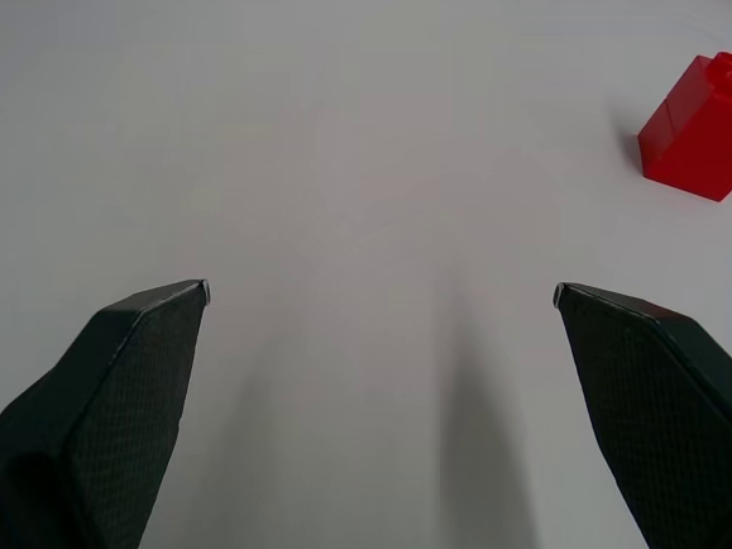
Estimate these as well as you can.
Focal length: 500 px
Seen from the camera, the surface at (363, 535) lies at a depth of 10.2 cm.
The z-distance from the camera to the surface at (321, 472) is 10.8 cm.
The distance from the camera to the surface at (298, 433) exceeds that to the surface at (701, 395) by 5.0 cm.
From the surface at (344, 481) to the surface at (363, 535) it is 1.1 cm.
A straight line from the surface at (701, 395) to the surface at (298, 433) would be 7.8 cm long.
In this image, the depth of the surface at (500, 510) is roughly 11.0 cm.
The camera is separated from the surface at (344, 481) by 10.8 cm.
